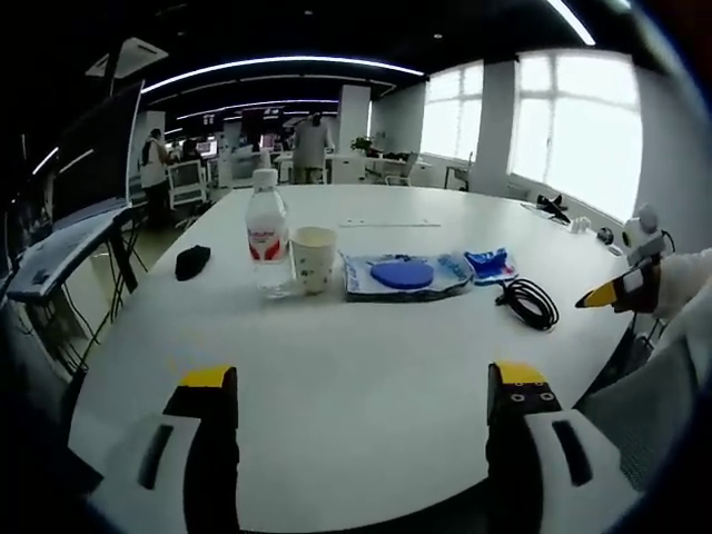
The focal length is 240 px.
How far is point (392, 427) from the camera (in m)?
0.17
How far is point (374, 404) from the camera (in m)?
0.19
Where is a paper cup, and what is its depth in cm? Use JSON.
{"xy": [315, 261], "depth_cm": 30.7}
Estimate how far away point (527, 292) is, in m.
0.36
